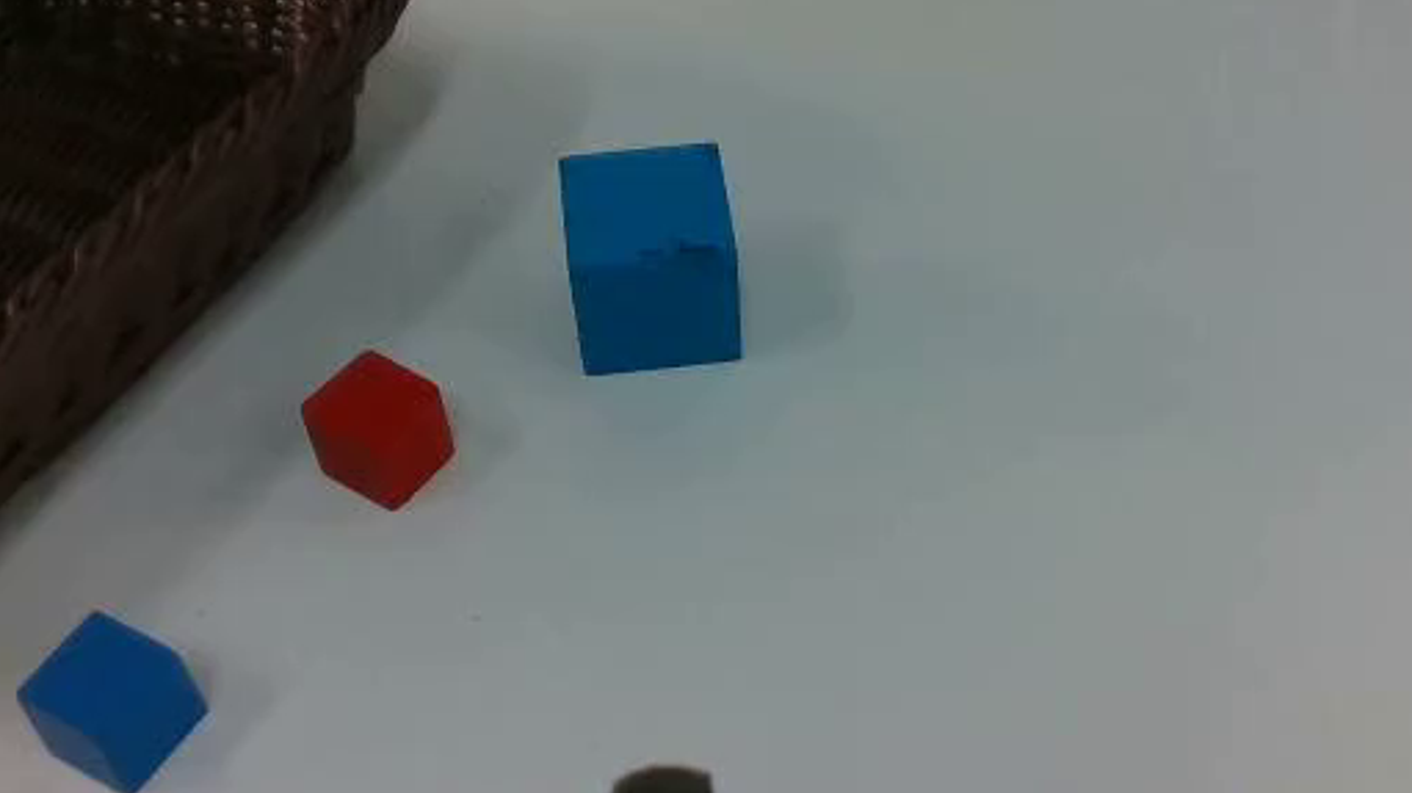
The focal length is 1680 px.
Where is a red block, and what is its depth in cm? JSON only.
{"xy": [377, 421], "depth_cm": 47.2}
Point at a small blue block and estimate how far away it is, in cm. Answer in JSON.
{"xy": [111, 700], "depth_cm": 41.5}
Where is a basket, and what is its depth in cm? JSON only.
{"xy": [142, 42], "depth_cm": 60.7}
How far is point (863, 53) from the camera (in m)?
0.626
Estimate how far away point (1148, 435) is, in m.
0.502
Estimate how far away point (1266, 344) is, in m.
0.526
